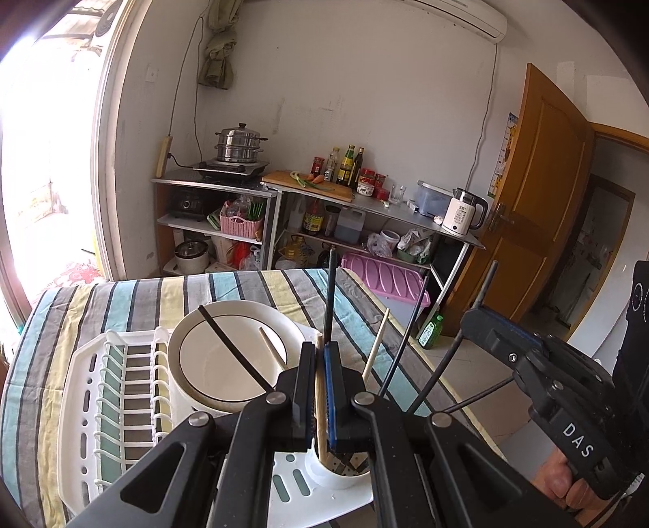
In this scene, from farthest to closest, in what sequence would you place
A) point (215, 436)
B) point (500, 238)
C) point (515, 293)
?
1. point (515, 293)
2. point (500, 238)
3. point (215, 436)

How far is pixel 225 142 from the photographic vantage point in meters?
1.10

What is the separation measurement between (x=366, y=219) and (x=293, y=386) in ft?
5.12

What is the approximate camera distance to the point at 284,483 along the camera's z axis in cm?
19.6

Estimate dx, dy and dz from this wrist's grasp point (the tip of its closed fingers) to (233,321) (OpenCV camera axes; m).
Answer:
(-0.105, 0.009, 0.155)

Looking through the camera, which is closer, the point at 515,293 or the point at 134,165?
the point at 134,165

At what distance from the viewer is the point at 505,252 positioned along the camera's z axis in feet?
4.04

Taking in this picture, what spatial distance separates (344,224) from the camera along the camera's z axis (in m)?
1.48

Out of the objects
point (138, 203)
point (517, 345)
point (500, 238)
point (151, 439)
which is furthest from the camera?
point (500, 238)

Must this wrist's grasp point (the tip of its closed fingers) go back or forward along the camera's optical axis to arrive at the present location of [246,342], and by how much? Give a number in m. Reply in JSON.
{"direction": "forward", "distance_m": 0.149}

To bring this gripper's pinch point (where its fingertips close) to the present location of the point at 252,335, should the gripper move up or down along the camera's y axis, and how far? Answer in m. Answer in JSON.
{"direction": "down", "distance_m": 0.025}

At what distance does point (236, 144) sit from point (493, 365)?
2189 mm

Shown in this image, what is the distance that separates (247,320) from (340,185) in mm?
1243

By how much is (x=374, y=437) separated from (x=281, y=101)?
1689 millimetres

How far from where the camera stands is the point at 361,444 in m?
0.07

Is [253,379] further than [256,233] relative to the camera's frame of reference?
No

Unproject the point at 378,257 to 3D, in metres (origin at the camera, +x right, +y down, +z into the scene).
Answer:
(0.367, -0.175, 1.586)

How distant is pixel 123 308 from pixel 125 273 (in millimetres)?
1056

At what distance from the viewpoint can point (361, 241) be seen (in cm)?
157.1

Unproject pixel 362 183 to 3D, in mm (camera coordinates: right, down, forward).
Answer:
(232, -580, 1342)

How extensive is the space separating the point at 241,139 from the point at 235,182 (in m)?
0.26

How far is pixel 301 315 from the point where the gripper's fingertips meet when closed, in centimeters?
30.8

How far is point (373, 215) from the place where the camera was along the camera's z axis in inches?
60.98

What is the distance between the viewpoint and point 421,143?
129.3 cm

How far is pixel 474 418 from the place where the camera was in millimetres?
306

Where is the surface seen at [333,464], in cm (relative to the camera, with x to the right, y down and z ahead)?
(1.1, 15.8, 17.8)

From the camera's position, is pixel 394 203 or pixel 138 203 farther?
pixel 394 203
